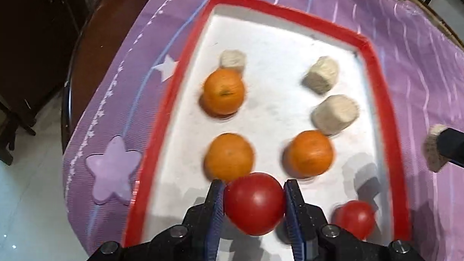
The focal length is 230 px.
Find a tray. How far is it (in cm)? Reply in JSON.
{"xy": [382, 82], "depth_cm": 23.1}
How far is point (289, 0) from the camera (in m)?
0.29
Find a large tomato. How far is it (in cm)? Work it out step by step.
Location: (255, 203)
Endpoints: (228, 218), (283, 190)
Size in pixels = √((283 - 228)² + (218 - 190)²) = 62 px
True size ≈ 3.1 cm
Distance from the camera = focal length · true size / size in pixels = 230 · 3.1 / 62 = 11.5 cm
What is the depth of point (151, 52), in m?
0.21
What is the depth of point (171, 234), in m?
0.08
